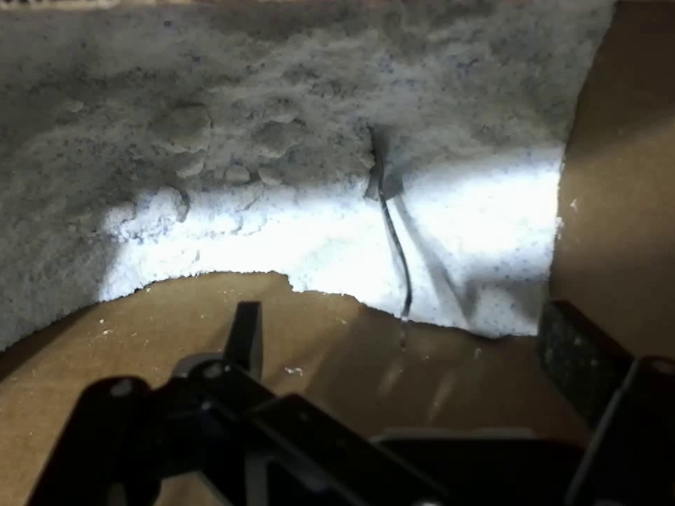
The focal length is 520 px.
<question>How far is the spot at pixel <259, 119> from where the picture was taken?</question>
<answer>10.0 inches</answer>
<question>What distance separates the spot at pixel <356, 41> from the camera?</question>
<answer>8.9 inches</answer>
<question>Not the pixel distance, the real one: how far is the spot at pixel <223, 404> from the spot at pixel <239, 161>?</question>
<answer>7.2 inches</answer>
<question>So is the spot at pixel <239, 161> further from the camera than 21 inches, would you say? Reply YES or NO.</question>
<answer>NO</answer>
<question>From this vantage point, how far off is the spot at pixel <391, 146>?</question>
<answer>10.4 inches</answer>
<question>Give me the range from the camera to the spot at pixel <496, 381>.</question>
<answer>8.7 inches</answer>
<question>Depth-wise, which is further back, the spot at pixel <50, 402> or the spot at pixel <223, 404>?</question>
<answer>the spot at pixel <50, 402></answer>
